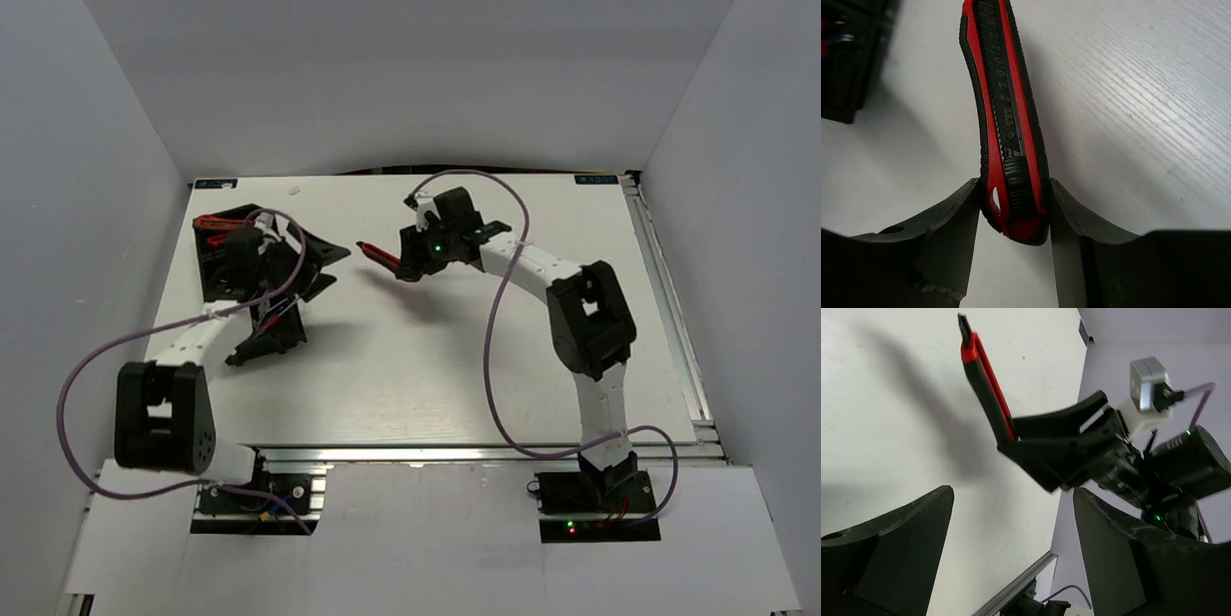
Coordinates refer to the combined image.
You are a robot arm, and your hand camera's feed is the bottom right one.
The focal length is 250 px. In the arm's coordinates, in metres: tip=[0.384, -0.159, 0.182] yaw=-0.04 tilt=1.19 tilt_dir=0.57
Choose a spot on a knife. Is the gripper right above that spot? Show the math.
Knife: at (984, 385)
Going straight down, the gripper lands at: (847, 457)
Offset right in the image ~ 0.082 m
Offset up in the image ~ 0.058 m
Image right, in the arm's axes = (cos(yaw), sin(yaw)) = (cos(-0.04), sin(-0.04)) = (0.999, -0.040)
Image up, in the arm's axes = (-sin(yaw), cos(yaw)) = (0.040, 0.999)
Move = offset right * image right + offset up * image up = 0.082 * (0.999, -0.040) + 0.058 * (0.040, 0.999) = (0.084, 0.055) m
Target = tip + move = (0.384, -0.159) + (0.084, 0.055) = (0.468, -0.104) m
Distance to move = sqrt(0.084**2 + 0.055**2) = 0.100 m
Lined up (within 0.02 m)? 0.100 >= 0.02, so no
